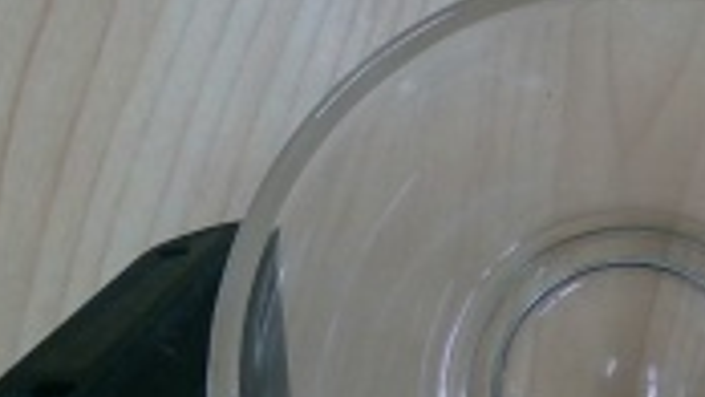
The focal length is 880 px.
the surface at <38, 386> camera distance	0.074 m
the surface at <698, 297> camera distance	0.139 m
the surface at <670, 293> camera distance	0.142 m
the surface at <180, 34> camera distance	0.195 m
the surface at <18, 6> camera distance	0.209 m
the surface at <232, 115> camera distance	0.186 m
